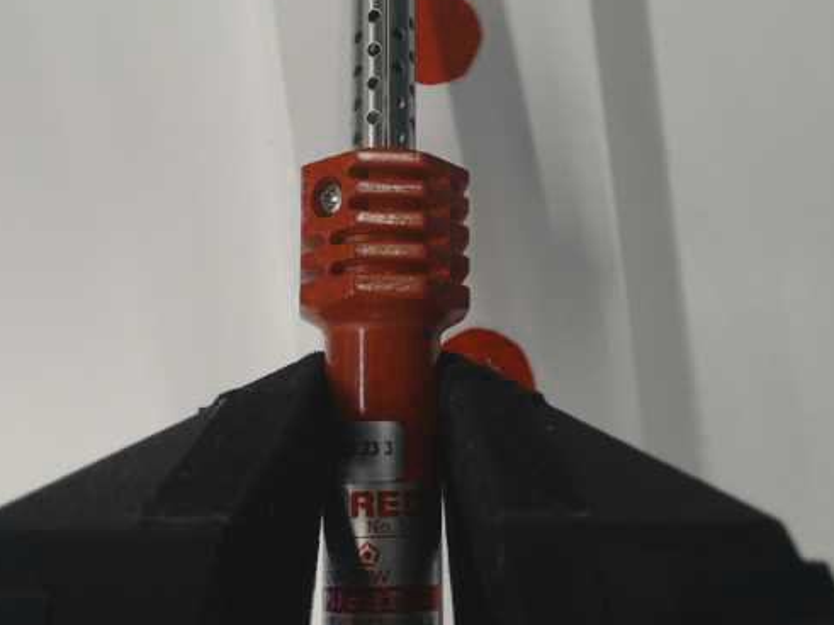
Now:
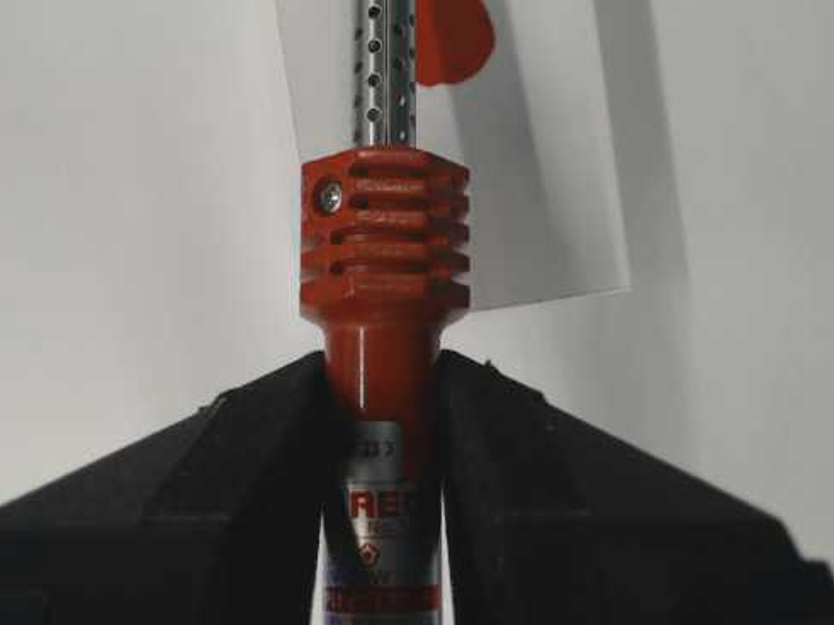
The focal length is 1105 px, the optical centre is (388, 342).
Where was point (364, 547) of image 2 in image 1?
moved
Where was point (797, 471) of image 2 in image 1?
out of view
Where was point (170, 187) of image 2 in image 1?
hidden
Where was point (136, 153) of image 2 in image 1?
hidden
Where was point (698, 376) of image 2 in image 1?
out of view
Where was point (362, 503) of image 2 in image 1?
moved
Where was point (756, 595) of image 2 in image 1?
on the gripper
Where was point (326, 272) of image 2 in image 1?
on the gripper
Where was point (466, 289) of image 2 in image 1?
on the gripper
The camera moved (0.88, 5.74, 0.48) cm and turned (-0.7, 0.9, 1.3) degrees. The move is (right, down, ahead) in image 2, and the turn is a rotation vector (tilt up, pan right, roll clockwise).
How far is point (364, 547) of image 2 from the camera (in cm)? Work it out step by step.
Match in image 1: it moved, so can't triangulate
Depth by eye ≈ 14.1 cm
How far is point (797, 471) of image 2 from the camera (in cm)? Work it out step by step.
Match in image 1: out of view, so can't triangulate
Depth by eye ≈ 20.8 cm
